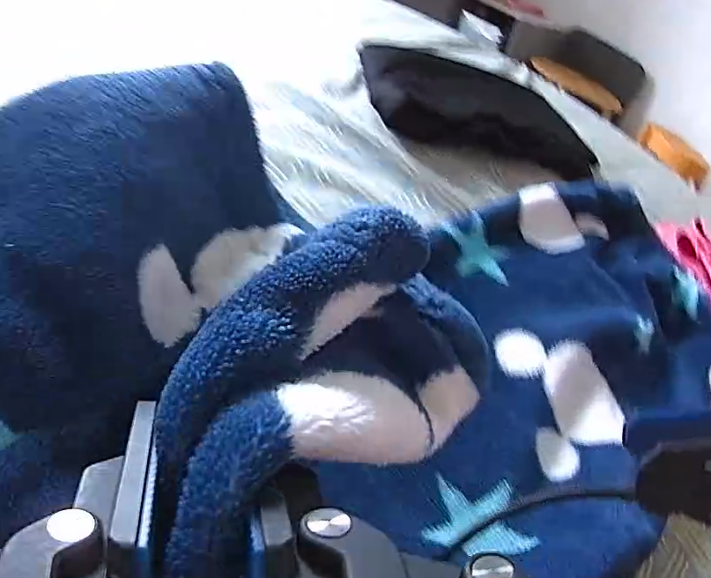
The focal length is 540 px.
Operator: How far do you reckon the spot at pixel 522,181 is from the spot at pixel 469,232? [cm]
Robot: About 19.5 cm apart.
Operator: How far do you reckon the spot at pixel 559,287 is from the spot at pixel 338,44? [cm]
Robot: About 51.7 cm apart.
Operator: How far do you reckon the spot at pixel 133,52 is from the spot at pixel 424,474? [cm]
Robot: About 53.7 cm apart.
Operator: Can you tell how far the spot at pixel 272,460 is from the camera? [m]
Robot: About 0.092 m.
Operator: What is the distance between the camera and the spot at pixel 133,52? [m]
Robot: The camera is 0.534 m from the spot at pixel 133,52.
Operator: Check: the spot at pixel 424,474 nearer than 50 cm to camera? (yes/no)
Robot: Yes.
